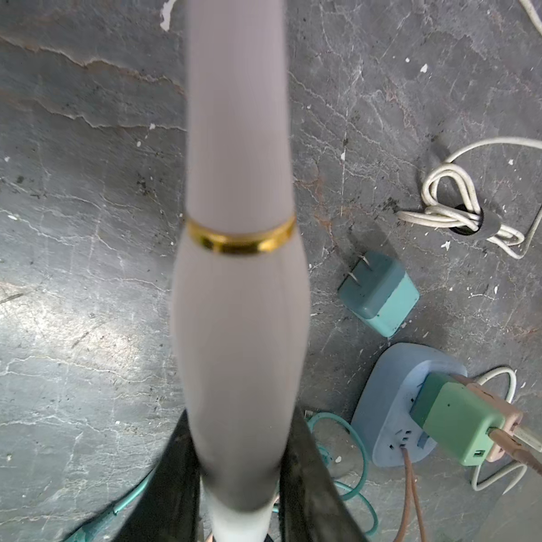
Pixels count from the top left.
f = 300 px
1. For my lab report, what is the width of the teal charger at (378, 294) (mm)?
50
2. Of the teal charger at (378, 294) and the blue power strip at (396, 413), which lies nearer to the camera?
teal charger
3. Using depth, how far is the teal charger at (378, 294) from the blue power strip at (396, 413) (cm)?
10.7
